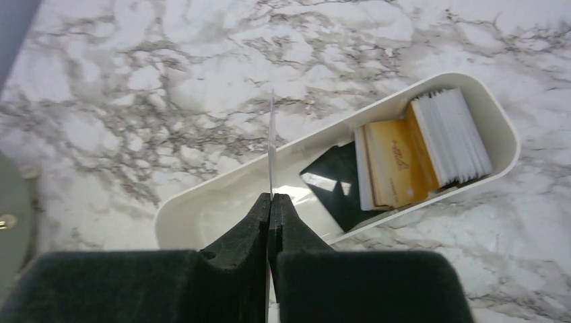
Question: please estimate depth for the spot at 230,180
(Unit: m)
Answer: 0.302 m

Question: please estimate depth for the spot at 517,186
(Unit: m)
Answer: 0.297 m

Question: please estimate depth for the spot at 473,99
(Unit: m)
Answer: 0.261 m

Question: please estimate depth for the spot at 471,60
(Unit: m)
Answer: 0.330 m

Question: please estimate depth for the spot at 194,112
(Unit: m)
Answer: 0.396 m

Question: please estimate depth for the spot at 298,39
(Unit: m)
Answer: 0.382 m

